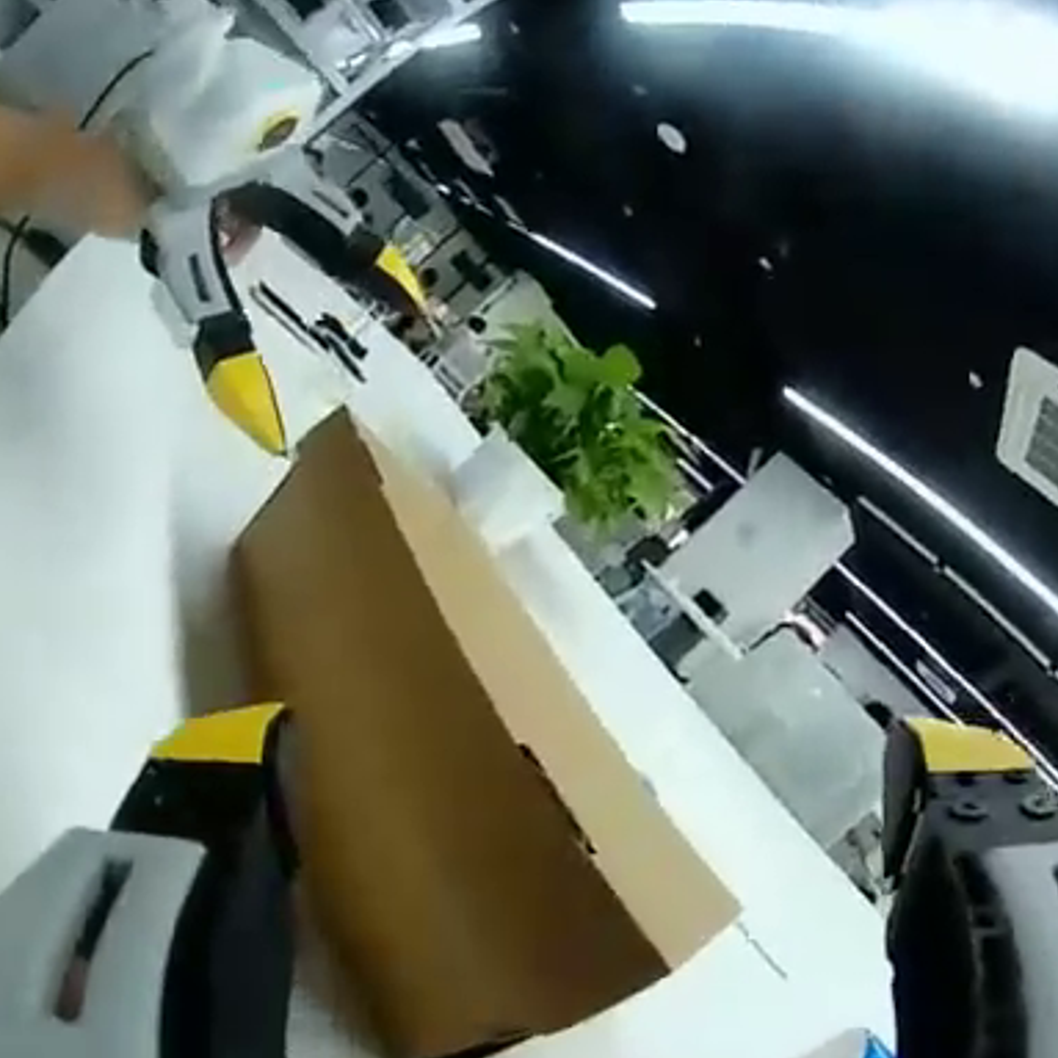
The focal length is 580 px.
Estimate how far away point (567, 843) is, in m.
0.136
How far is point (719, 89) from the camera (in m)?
2.385
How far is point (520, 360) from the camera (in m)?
0.842
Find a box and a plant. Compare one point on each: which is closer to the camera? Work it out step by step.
Box: pixel (501, 879), depth ≈ 13.7 cm
Plant: pixel (567, 404), depth ≈ 76.3 cm
Compare the depths: 13.7 < 76.3
Closer: box
